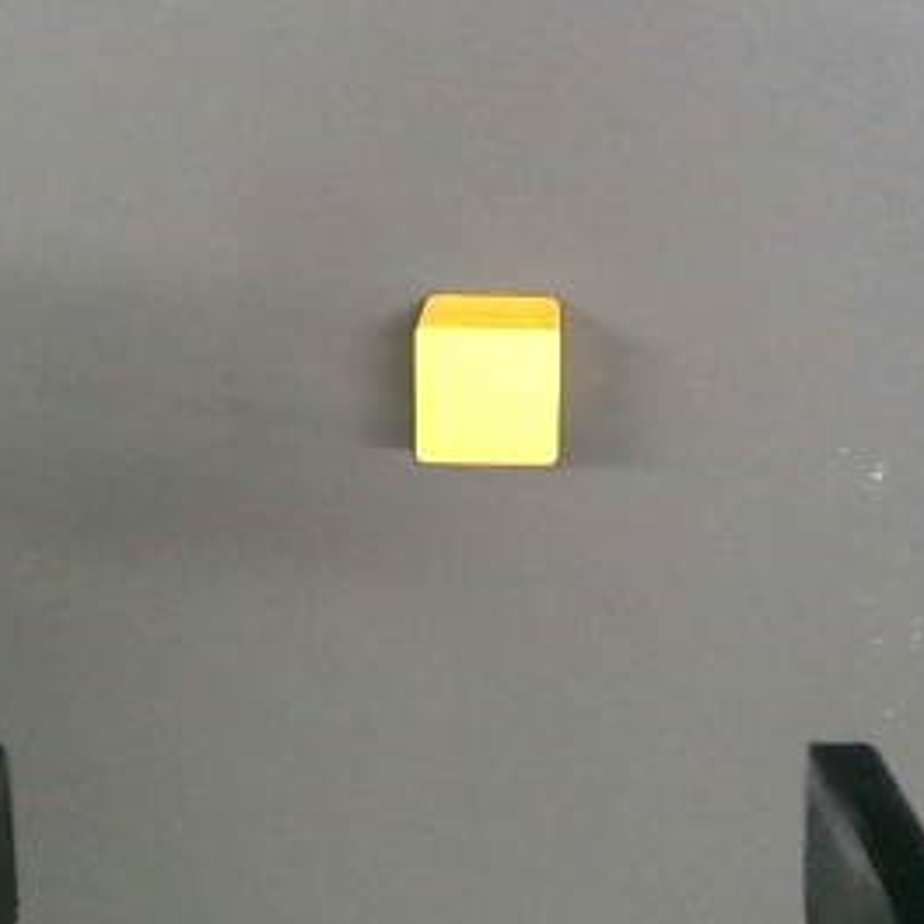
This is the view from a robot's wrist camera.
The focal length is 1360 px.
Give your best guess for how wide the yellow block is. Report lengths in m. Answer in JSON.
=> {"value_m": 0.049}
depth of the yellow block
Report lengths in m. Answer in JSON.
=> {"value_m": 0.477}
